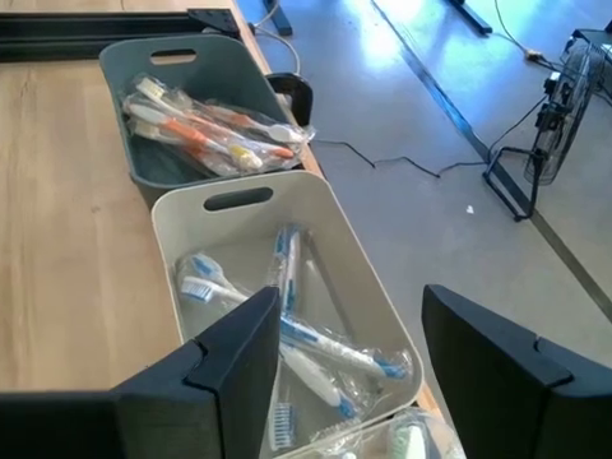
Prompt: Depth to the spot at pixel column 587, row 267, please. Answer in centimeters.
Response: Approx. 157.8 centimeters

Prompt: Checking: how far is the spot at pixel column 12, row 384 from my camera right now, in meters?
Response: Approx. 0.286 meters

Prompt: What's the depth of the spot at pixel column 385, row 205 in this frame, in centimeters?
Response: Approx. 159.7 centimeters

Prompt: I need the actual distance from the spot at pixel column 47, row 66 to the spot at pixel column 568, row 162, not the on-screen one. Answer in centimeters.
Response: Approx. 218.1 centimeters

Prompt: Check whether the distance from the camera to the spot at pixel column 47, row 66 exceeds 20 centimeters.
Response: Yes

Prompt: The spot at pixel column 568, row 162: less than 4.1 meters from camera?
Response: Yes

